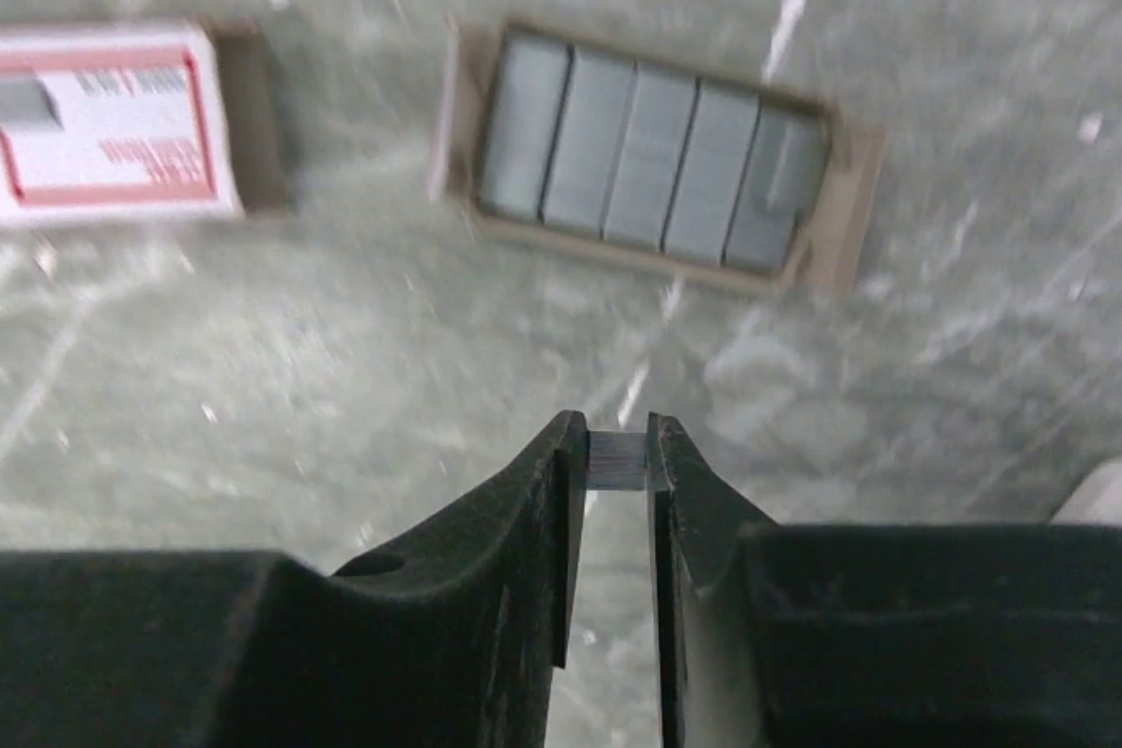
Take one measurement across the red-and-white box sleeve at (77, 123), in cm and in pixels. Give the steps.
Real size ~ 3.7 cm
Endpoints: (74, 29), (81, 221)
Size in the image = sqrt((81 - 74)**2 + (221 - 29)**2) = 192 px
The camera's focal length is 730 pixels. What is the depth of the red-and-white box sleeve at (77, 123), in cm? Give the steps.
Distance = focal length * real size / size in the image = 730 * 3.7 / 192 = 14.1 cm
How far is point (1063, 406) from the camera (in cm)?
17.3
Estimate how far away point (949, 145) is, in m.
0.157
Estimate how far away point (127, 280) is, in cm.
16.6
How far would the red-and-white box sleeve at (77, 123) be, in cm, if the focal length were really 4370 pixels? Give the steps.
Distance = focal length * real size / size in the image = 4370 * 3.7 / 192 = 84.2 cm
